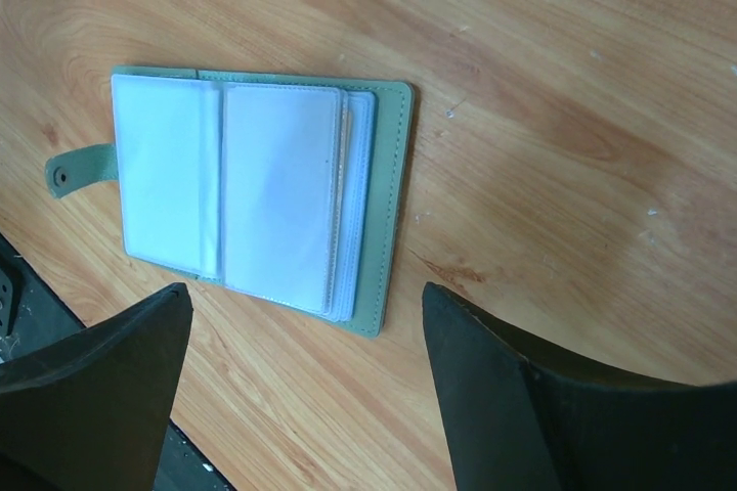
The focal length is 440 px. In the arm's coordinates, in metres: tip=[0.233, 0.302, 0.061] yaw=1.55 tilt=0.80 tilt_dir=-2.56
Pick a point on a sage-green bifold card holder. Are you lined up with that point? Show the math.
Sage-green bifold card holder: at (254, 159)
Where the gripper would land, going straight down: (342, 265)
Error right in the picture: about -0.040 m
Error up in the picture: about 0.043 m
Picture right, in the arm's axes = (cos(yaw), sin(yaw)) = (cos(1.55), sin(1.55)) = (0.021, 1.000)
Picture up, in the arm's axes = (-sin(yaw), cos(yaw)) = (-1.000, 0.021)
Move = error right * picture right + error up * picture up = -0.040 * (0.021, 1.000) + 0.043 * (-1.000, 0.021) = (-0.044, -0.039) m
Goal = tip + move = (0.233, 0.302) + (-0.044, -0.039) = (0.189, 0.263) m
Length of the move = sqrt((-0.044)^2 + (-0.039)^2) = 0.059 m
Lined up (within 0.02 m)? 0.059 >= 0.02, so no
